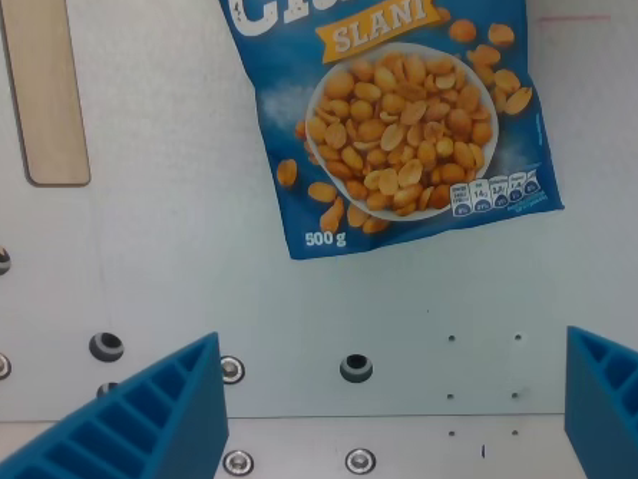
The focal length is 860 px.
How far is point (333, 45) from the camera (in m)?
0.379
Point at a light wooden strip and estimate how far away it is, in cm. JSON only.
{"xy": [40, 58], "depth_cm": 41.2}
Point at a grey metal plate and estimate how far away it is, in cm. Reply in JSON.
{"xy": [396, 352], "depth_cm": 48.0}
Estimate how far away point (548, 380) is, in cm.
48.9
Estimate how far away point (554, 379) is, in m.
0.489
